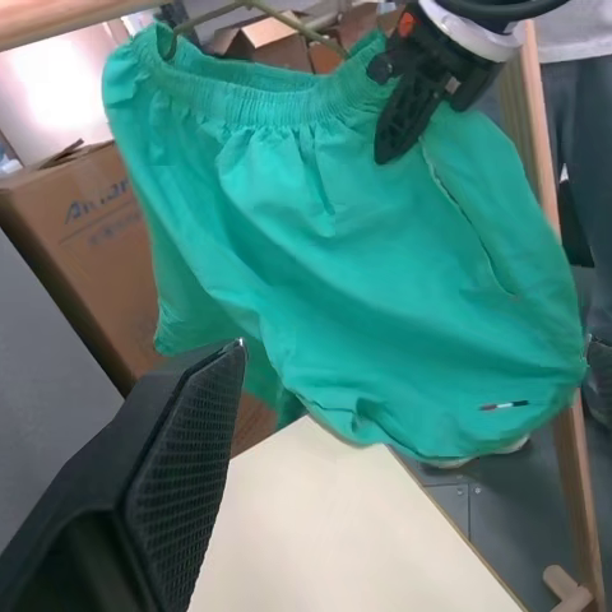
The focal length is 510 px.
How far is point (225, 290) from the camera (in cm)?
42.7
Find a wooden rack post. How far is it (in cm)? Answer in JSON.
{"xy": [574, 491], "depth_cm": 77.2}
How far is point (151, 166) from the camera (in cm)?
41.1
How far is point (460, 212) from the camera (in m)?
0.368
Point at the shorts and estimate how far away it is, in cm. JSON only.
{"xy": [364, 279], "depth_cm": 40.6}
